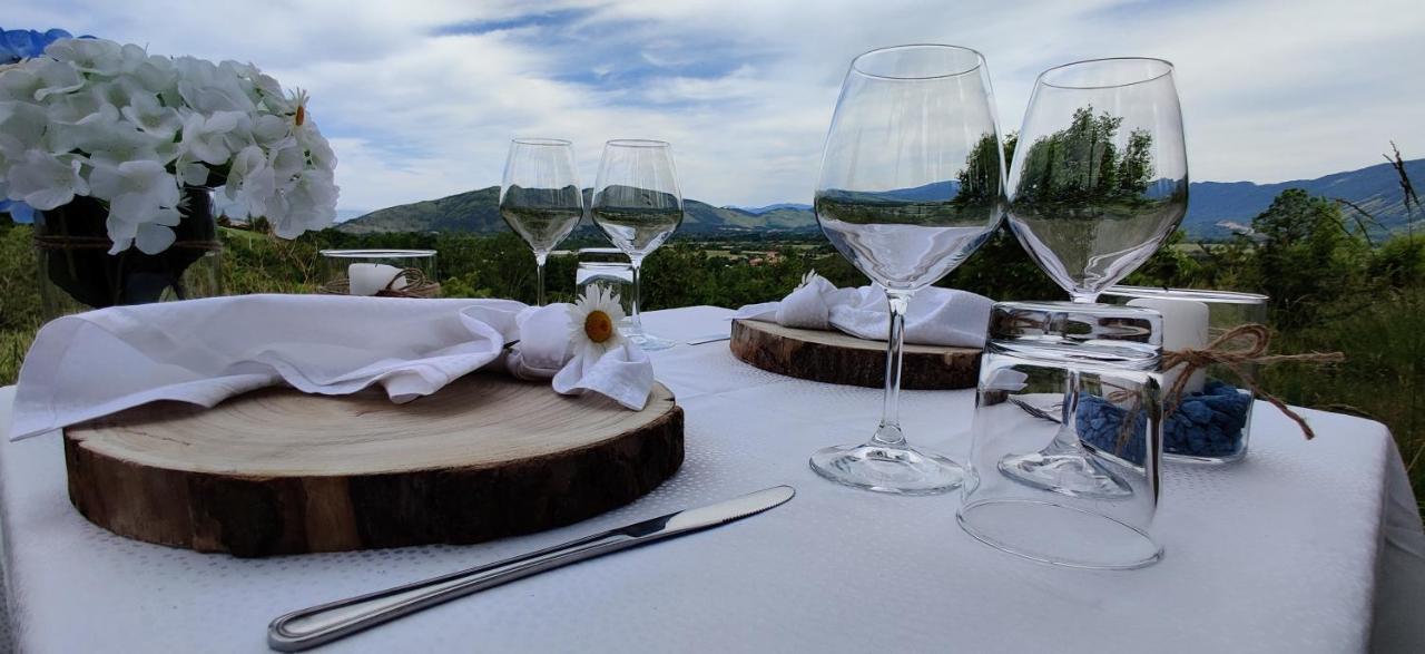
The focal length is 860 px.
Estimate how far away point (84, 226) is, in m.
0.593
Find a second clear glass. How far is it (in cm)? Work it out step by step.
Position in the image: (637, 211)
Edge pixels: (635, 138), (646, 349)
Span in pixels = √((646 − 635)² + (349 − 138)²) = 211 px
Actual span ≈ 21.4 cm
Distance = focal length × actual span ÷ span in pixels = 860 × 21.4 ÷ 211 = 87.2 cm
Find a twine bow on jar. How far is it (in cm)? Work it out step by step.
Position in the image: (1235, 361)
Edge pixels: (1163, 362), (1344, 359)
Span in pixels = √((1344 − 1163)² + (362 − 359)²) = 181 px
Actual span ≈ 10.1 cm
Distance = focal length × actual span ÷ span in pixels = 860 × 10.1 ÷ 181 = 48.0 cm
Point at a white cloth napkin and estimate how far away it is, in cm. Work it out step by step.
Position in the image: (301, 352)
Edge pixels: (21, 369), (631, 347)
Span in pixels = √((631 − 21)² + (369 − 347)²) = 610 px
Actual span ≈ 36.9 cm
Distance = focal length × actual span ÷ span in pixels = 860 × 36.9 ÷ 610 = 52.0 cm
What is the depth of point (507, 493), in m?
0.379
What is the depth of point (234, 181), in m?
0.600
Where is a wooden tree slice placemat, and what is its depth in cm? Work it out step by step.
Position in the image: (367, 468)
Edge pixels: (69, 480), (680, 450)
Span in pixels = √((680 − 69)² + (480 − 450)²) = 612 px
Actual span ≈ 27.7 cm
Distance = focal length × actual span ÷ span in pixels = 860 × 27.7 ÷ 612 = 38.9 cm
